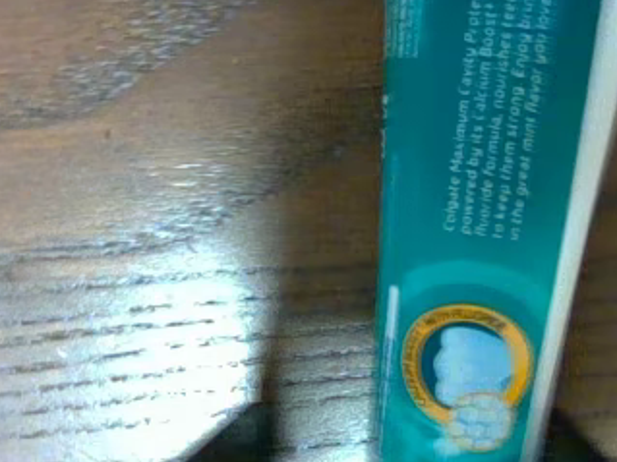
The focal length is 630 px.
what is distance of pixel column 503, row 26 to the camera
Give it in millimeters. ~61 millimetres.
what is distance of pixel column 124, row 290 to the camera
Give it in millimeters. ~95 millimetres.
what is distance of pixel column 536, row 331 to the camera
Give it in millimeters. ~70 millimetres.
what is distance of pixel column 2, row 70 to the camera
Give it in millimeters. ~88 millimetres.
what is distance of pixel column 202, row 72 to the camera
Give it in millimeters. ~83 millimetres.
